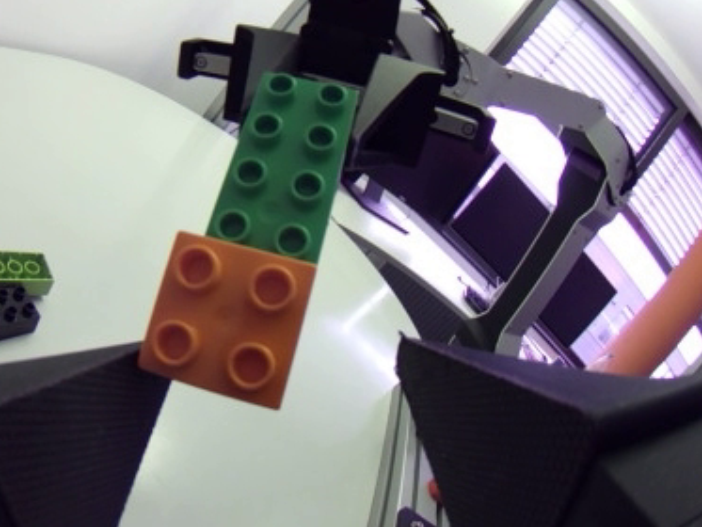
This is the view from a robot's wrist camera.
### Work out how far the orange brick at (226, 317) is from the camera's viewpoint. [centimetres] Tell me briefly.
The orange brick at (226, 317) is at a depth of 8.5 centimetres.

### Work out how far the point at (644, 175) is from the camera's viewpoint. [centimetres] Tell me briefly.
The point at (644, 175) is at a depth of 219.3 centimetres.

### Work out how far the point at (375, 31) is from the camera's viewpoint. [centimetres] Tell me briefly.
The point at (375, 31) is at a depth of 19.5 centimetres.

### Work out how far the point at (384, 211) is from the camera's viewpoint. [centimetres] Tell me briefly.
The point at (384, 211) is at a depth of 171.0 centimetres.

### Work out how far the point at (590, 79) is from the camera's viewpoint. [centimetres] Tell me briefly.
The point at (590, 79) is at a depth of 217.3 centimetres.

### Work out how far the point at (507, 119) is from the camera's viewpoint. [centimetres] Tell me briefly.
The point at (507, 119) is at a depth of 233.1 centimetres.

